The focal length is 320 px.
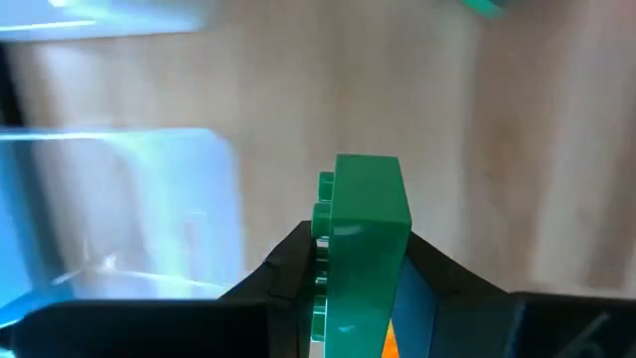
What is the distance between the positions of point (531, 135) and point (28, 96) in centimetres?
34.5

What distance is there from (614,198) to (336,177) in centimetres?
15.9

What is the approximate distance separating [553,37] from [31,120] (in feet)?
1.15

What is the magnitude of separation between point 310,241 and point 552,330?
58 mm

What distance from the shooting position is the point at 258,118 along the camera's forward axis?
203mm

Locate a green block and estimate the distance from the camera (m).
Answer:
(367,229), 0.079 m

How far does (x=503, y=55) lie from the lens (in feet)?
0.52

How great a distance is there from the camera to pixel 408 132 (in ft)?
0.59

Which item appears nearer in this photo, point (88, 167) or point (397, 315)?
point (397, 315)

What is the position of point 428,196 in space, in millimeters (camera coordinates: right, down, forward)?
(63, 8, 186)

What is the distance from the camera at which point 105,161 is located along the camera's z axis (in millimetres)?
246

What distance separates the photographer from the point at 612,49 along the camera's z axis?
5.74 inches

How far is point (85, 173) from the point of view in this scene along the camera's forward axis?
0.835ft

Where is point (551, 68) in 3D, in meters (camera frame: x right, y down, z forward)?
(0.112, -0.055, 0.154)

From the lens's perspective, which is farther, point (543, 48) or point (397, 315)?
point (543, 48)

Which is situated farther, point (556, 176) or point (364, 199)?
point (556, 176)

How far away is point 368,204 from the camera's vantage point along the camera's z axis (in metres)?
0.08

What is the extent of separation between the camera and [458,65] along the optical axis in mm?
165
